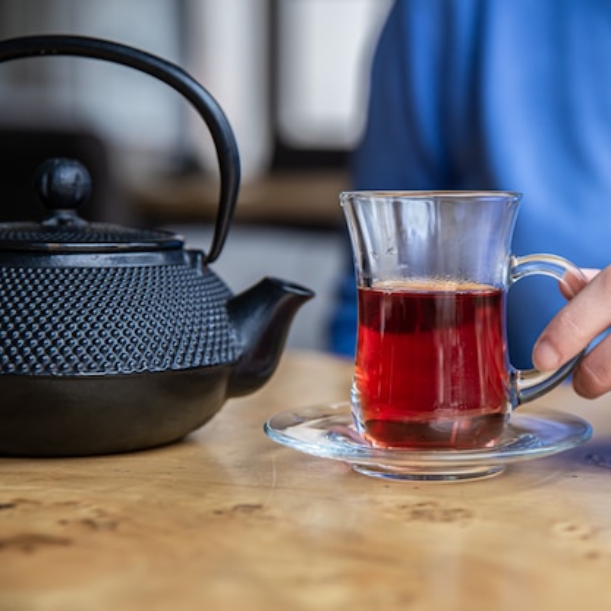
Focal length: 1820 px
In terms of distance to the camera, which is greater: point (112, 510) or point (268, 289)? point (268, 289)
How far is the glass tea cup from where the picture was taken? about 64.0 cm
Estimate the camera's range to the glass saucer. about 61.3 cm
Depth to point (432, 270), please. about 64.2 cm
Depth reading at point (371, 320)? about 65.3 cm
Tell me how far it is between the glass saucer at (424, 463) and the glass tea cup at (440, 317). about 5.7 cm
